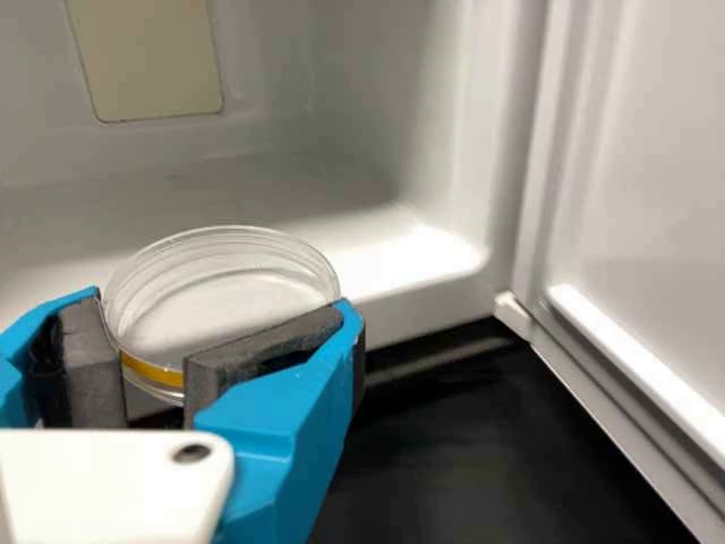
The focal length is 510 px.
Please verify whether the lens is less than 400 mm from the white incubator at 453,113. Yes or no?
Yes.

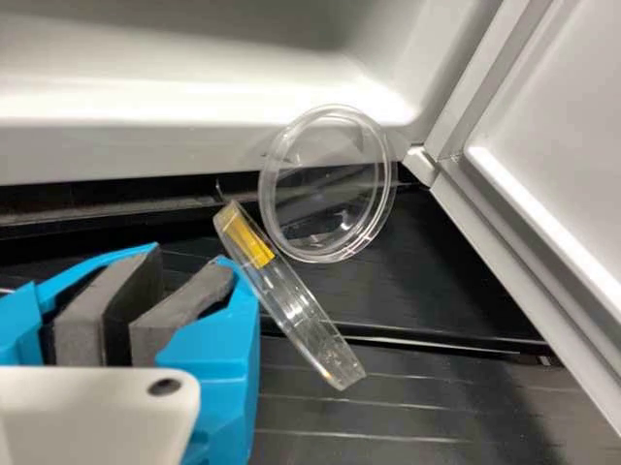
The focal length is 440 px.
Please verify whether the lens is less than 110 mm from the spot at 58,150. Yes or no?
No.

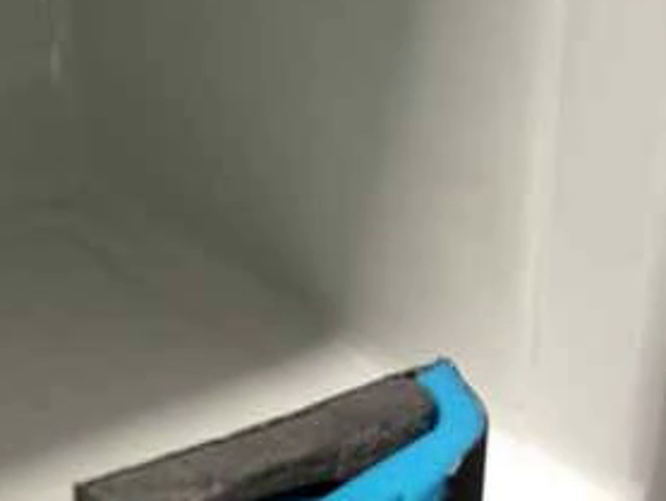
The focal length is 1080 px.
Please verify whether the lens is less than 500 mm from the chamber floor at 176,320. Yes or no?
Yes.

